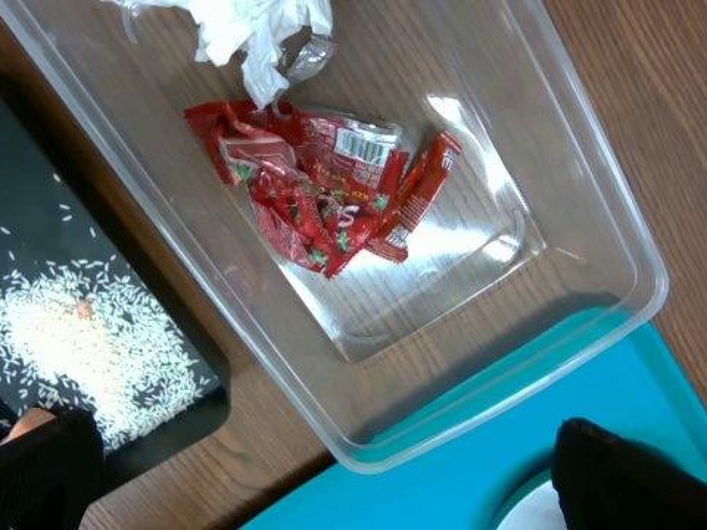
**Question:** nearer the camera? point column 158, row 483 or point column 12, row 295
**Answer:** Point column 12, row 295.

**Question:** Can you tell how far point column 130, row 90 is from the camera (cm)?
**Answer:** 28.4 cm.

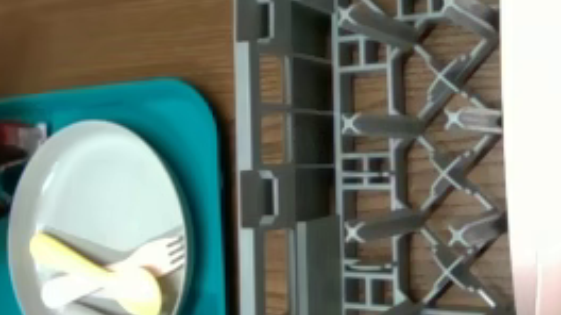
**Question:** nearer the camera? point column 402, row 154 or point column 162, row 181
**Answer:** Point column 402, row 154.

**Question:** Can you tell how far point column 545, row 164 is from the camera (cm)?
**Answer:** 17.9 cm.

